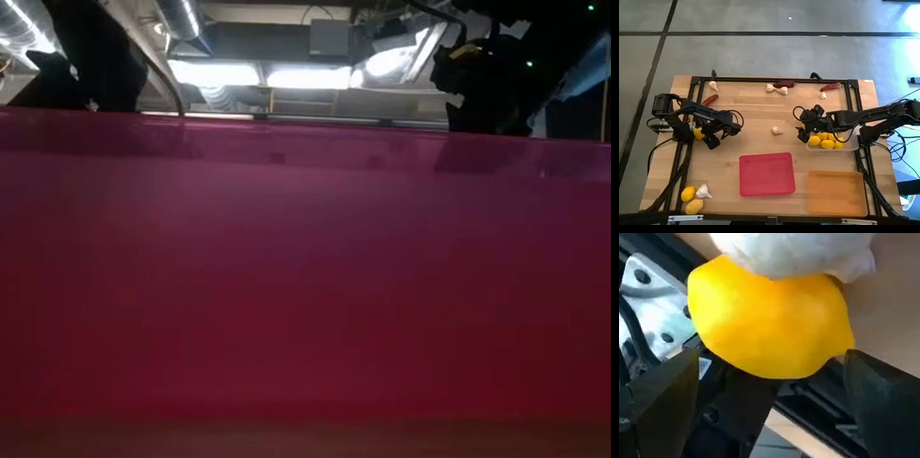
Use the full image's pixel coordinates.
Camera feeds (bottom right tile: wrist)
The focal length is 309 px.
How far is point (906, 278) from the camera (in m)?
0.115
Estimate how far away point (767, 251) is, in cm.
7.3
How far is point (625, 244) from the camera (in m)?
0.148
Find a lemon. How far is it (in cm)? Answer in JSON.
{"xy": [770, 326], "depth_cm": 10.3}
